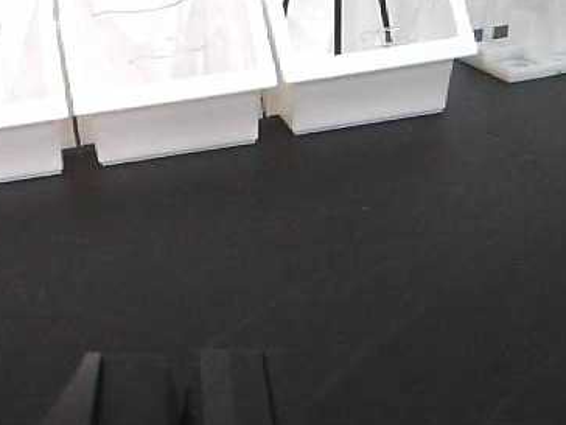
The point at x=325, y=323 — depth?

40.5 centimetres

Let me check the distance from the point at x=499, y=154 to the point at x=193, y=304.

27.5 centimetres

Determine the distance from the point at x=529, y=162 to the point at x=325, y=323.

23.7 centimetres

